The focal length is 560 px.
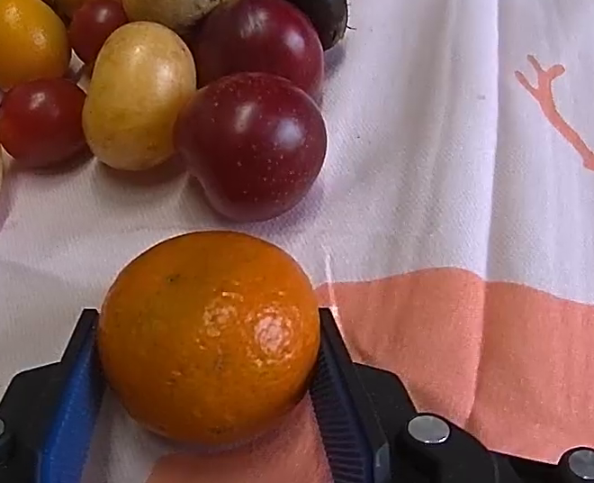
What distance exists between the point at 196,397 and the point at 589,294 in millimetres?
105

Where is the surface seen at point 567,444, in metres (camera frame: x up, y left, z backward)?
(-0.048, -0.064, -0.113)

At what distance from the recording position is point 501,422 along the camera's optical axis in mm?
117

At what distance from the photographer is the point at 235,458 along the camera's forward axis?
11.5 cm

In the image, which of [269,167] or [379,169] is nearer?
[269,167]

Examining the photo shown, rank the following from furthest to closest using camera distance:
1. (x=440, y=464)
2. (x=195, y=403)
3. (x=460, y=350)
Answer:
(x=460, y=350) > (x=195, y=403) > (x=440, y=464)

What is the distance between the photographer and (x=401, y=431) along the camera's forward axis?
0.081 m

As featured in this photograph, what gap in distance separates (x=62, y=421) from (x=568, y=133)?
16.5 centimetres

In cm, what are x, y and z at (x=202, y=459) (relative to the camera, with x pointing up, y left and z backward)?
(-4.8, 1.9, -11.5)

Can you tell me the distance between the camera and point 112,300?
0.339 ft

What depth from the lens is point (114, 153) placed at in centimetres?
14.7

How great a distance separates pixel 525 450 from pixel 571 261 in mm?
54

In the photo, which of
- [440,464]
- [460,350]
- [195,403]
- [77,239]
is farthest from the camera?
[77,239]

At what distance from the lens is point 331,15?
170mm

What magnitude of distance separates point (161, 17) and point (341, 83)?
0.063m

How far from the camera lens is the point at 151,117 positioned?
0.462ft

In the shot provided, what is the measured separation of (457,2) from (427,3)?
0.013m

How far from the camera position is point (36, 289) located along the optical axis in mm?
140

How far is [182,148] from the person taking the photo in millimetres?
137

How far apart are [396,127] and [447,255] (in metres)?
0.047

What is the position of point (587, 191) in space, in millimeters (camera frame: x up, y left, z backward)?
(13, -89, -153)

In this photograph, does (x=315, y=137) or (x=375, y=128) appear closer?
(x=315, y=137)

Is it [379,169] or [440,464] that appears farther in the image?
[379,169]
